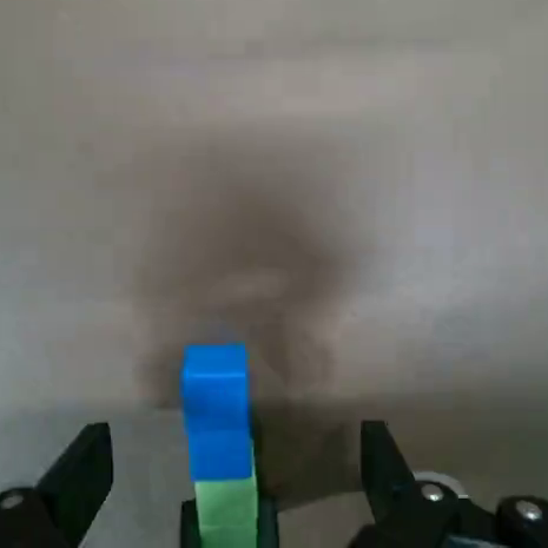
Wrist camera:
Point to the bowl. Not in this picture
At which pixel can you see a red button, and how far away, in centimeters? Not in the image
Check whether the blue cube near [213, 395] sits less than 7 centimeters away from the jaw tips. Yes
